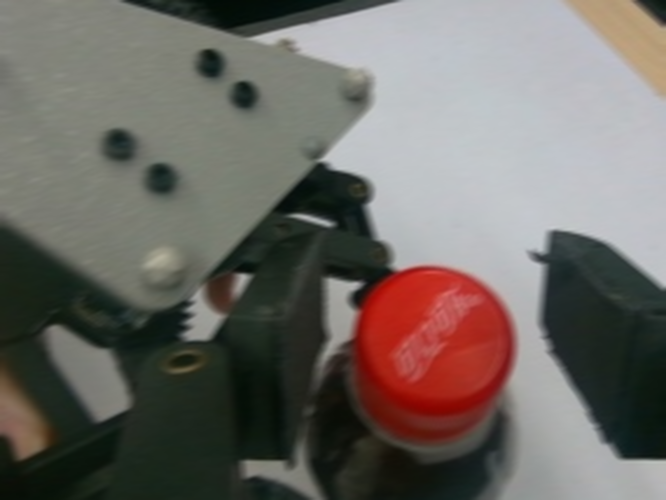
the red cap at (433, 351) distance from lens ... 78 mm
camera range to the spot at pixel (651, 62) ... 439 mm
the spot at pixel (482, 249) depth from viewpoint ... 335 mm
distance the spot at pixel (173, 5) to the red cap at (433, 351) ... 72 mm
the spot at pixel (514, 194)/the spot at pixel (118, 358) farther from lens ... the spot at pixel (514, 194)
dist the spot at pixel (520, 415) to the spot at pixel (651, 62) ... 367 mm
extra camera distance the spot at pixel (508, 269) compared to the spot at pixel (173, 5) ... 238 mm
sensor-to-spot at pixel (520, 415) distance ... 281 mm
